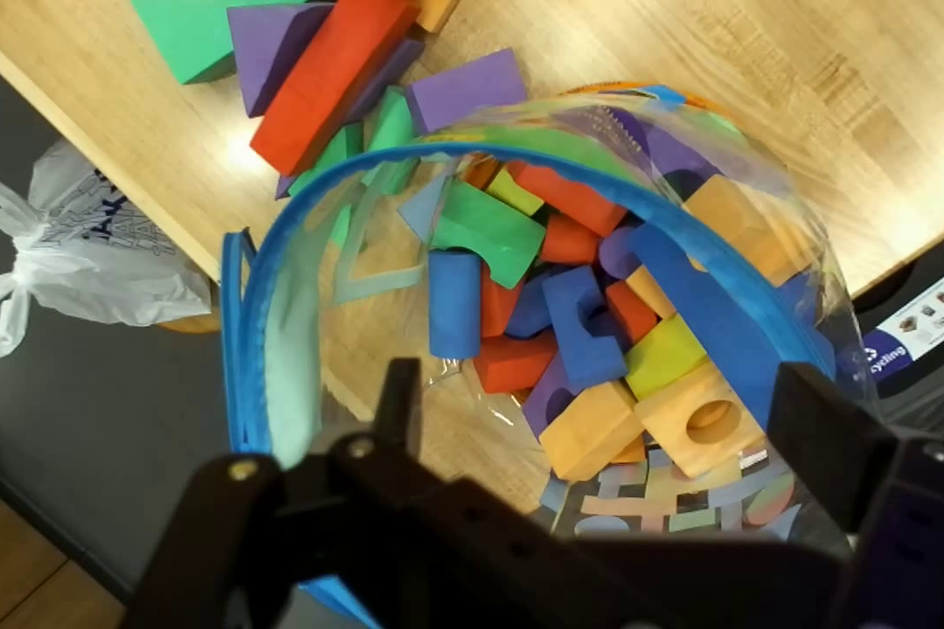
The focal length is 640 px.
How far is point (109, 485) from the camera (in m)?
2.141
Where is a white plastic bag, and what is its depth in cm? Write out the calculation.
Location: (100, 267)
Edge pixels: (43, 156), (78, 317)
Apparent span = sqrt((78 - 43)^2 + (317 - 156)^2) = 165 px
Real span ≈ 20.5 cm
Depth = focal length * real span / apparent span = 640 * 20.5 / 165 = 79.5 cm
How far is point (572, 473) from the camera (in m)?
0.474
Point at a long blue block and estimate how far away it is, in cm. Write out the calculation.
Location: (590, 352)
Edge pixels: (561, 272), (601, 382)
Apparent span = sqrt((601 - 561)^2 + (382 - 272)^2) = 117 px
Real span ≈ 8.2 cm
Depth = focal length * real span / apparent span = 640 * 8.2 / 117 = 44.9 cm
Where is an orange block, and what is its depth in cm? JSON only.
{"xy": [361, 33], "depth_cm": 41.5}
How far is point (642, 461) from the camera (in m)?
0.507
